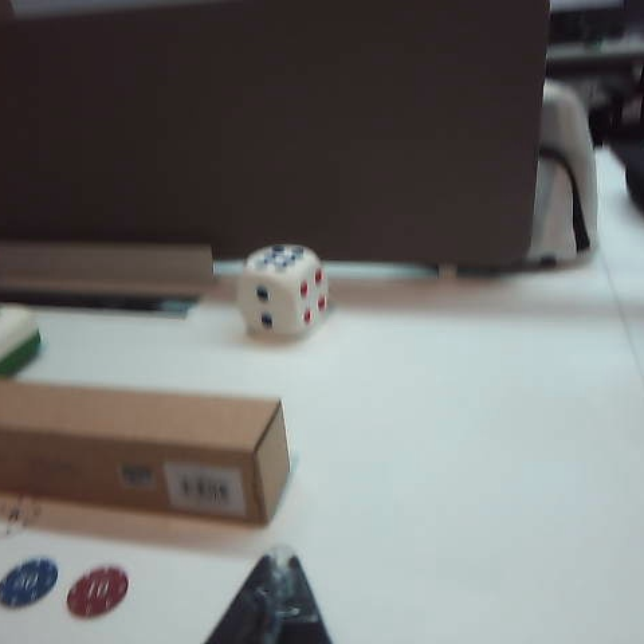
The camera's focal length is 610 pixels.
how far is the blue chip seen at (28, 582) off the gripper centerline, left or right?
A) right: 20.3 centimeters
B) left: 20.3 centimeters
B)
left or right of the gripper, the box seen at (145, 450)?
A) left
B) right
A)
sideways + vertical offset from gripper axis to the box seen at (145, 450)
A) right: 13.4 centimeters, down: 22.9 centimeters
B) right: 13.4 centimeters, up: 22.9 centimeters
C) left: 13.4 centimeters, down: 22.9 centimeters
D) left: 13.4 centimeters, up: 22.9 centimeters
C)
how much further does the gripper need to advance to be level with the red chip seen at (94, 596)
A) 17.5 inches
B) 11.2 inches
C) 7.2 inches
C)
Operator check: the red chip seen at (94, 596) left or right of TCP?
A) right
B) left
B)
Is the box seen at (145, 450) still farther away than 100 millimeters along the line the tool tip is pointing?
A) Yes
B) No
A)
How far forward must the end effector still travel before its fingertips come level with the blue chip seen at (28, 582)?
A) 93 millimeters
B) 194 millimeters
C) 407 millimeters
B)
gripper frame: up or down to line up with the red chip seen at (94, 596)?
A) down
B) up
A)
